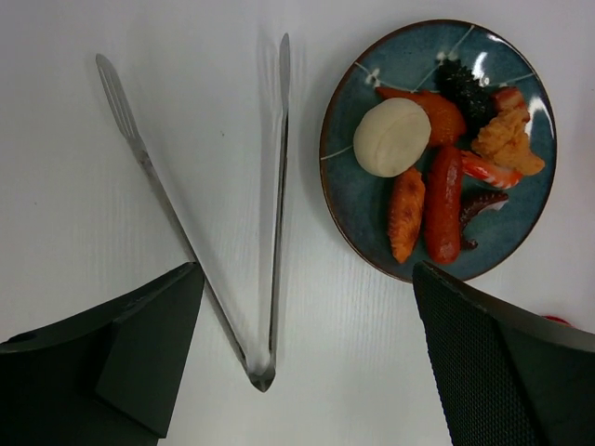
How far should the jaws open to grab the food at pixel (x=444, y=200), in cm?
About 2.8 cm.
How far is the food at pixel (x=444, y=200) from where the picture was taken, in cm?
About 28.9 cm.
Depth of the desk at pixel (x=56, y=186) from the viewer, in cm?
About 26.1 cm.
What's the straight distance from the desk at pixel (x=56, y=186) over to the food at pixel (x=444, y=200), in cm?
About 29.4 cm.
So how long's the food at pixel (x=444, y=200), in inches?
About 3.7 in.
